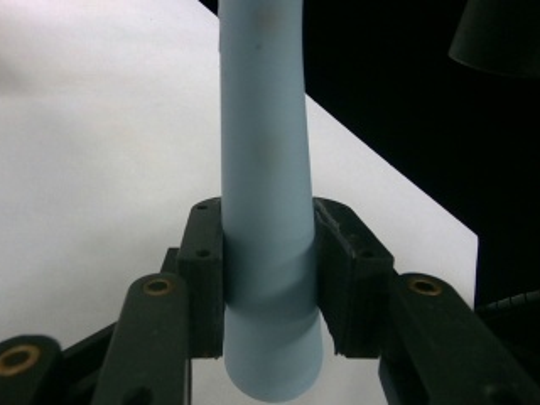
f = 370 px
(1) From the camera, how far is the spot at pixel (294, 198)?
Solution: about 8.7 cm
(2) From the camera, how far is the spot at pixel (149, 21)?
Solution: about 35.9 cm
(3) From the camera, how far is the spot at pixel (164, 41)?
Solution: about 34.6 cm
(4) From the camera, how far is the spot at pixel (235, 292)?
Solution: about 8.9 cm
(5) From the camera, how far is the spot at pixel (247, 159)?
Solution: about 8.5 cm
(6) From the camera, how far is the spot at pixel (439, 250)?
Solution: about 36.0 cm
